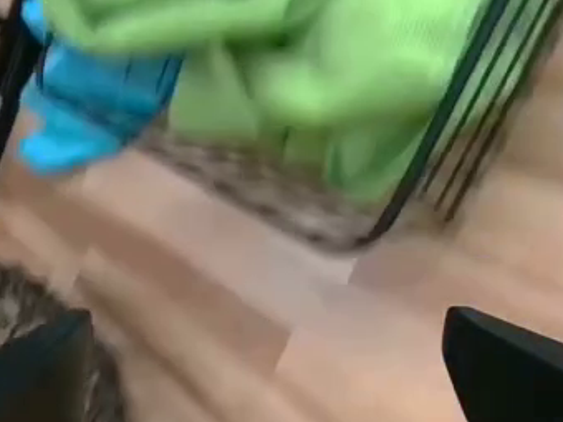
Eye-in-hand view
Query: How far away does the spot at pixel (91, 80) sit from the point where this was shot?
Result: 391 mm
Query: How far away does the spot at pixel (217, 204) sit from the point where this was shot?
Result: 411 mm
Query: How far away does the spot at pixel (494, 341) sit from the point where this was shot?
Result: 92 mm
Query: How far away does the spot at pixel (512, 10) sit from the point where this was shot?
Result: 218 mm
Query: How far away does the spot at pixel (196, 399) sit from the point where this was shot?
Result: 384 mm
Query: How far away does the spot at pixel (239, 206) sit from the point where this was shot?
Result: 399 mm
Query: Could you check if the spot at pixel (338, 197) is closer to the camera than 200 mm? Reply YES or NO.
Result: NO
Query: What is the distance between the spot at pixel (217, 204) and the spot at pixel (512, 10), measured point to point?
Result: 247 mm
